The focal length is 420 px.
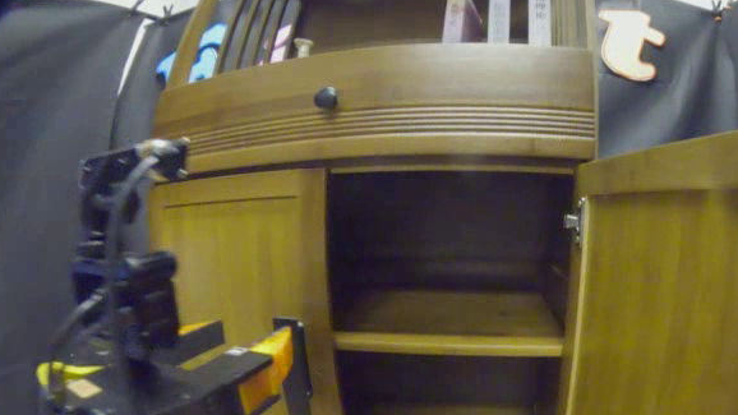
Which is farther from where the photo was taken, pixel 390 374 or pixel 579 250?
pixel 390 374

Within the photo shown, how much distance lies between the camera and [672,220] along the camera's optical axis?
0.647 ft

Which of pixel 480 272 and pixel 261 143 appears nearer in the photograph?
pixel 261 143

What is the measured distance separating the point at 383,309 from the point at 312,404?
0.17 m

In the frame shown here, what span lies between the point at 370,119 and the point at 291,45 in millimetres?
526

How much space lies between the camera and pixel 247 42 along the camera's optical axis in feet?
2.04

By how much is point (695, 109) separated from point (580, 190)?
0.88 meters

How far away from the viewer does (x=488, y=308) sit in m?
0.49

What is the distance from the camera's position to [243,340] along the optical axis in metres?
0.45

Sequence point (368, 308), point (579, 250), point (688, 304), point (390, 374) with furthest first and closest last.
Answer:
point (390, 374), point (368, 308), point (579, 250), point (688, 304)

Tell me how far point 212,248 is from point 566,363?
1.386 feet

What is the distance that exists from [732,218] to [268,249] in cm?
41.7

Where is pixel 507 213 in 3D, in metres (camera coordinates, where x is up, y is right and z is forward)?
(-0.009, 0.235, 0.669)

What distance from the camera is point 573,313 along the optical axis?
34.7 cm

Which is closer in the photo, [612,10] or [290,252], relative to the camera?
[290,252]

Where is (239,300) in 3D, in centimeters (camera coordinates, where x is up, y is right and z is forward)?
(-11.0, -15.6, 44.9)

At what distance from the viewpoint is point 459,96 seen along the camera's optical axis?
397 millimetres

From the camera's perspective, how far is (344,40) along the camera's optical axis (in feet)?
2.69

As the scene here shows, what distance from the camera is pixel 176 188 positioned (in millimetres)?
455

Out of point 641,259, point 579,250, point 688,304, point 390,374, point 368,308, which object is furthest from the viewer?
point 390,374

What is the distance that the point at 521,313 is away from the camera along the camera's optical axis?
46.9 centimetres

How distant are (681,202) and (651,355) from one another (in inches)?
4.68

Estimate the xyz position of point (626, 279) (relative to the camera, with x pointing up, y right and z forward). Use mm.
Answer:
(-54, 189, 253)
